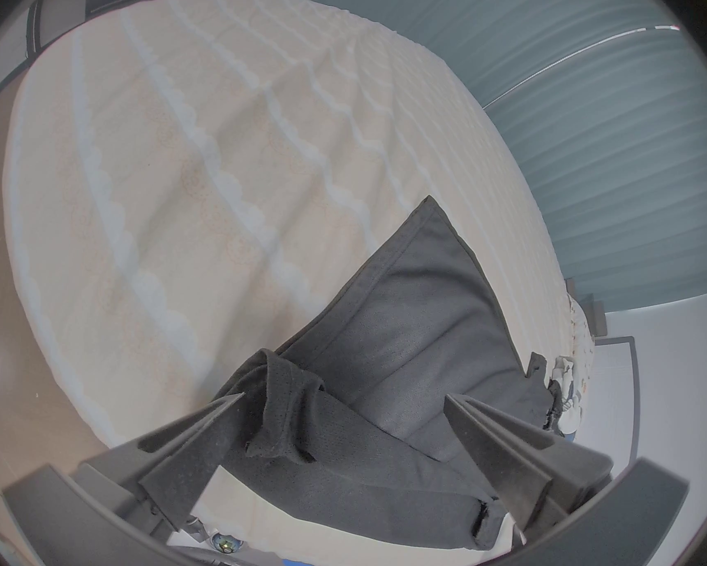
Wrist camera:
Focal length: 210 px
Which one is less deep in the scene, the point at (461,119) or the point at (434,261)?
the point at (434,261)

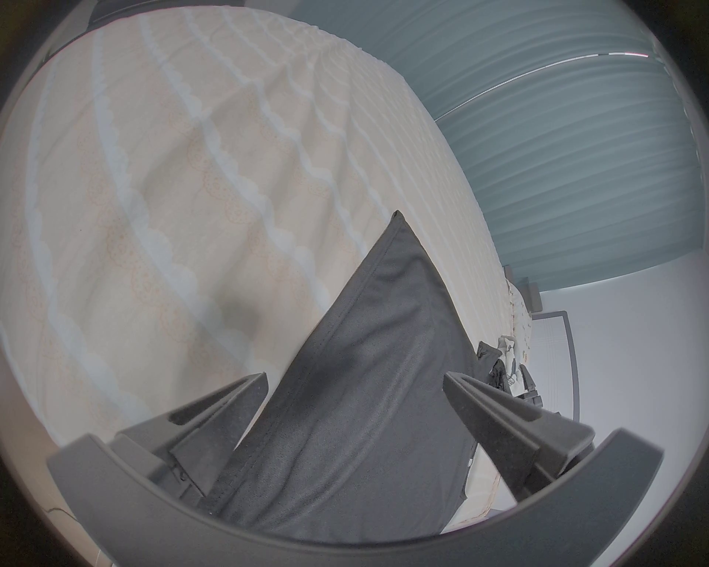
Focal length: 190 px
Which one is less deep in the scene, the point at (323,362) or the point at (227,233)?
the point at (227,233)

